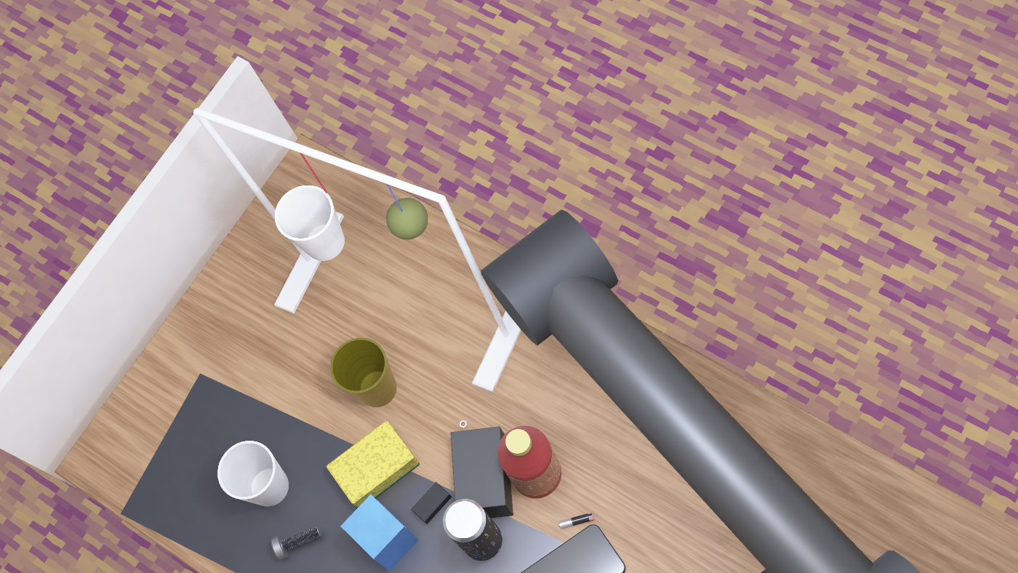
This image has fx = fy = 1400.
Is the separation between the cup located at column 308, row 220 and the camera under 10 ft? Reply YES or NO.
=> YES.
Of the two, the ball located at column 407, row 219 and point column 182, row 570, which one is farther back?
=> Point column 182, row 570.
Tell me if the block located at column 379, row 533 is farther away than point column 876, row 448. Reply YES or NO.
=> NO.
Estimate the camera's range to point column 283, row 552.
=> Roughly 6.0 ft.
